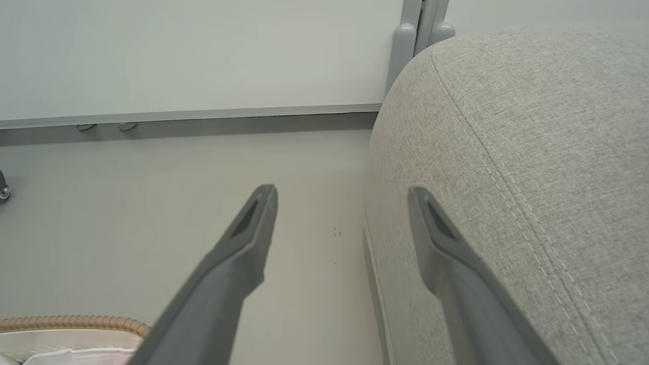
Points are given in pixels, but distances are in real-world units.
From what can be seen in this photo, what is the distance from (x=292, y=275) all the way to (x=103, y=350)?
24.0 centimetres

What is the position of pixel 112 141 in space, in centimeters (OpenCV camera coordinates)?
(-44.7, -8.7, 68.8)

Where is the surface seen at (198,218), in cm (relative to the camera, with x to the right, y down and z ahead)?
(-21.3, 6.1, 56.1)

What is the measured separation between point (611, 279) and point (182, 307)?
0.168m

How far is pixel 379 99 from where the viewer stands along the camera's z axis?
64.6 centimetres

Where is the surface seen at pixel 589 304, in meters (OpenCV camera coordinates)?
(0.113, 0.052, 0.137)

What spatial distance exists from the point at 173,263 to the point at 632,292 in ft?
1.718

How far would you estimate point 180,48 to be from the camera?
1.766 ft

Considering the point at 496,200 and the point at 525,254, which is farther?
the point at 496,200

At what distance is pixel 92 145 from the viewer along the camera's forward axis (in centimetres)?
68.0

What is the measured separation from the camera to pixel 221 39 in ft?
1.749

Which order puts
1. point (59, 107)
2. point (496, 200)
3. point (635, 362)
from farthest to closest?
1. point (59, 107)
2. point (496, 200)
3. point (635, 362)

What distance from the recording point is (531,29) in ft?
0.908

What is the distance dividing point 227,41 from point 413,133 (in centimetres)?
40.9

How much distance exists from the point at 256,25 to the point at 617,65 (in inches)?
18.58

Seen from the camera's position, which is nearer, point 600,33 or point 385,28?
point 600,33

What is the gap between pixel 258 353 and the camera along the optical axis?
42.6cm

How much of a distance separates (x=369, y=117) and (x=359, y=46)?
0.671ft

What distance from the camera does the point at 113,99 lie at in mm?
600

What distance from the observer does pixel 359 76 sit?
0.605 m

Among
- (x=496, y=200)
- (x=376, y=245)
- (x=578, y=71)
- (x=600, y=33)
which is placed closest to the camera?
(x=496, y=200)

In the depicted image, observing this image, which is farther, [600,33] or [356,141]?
[356,141]

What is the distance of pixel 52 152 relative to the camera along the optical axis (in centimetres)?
66.6
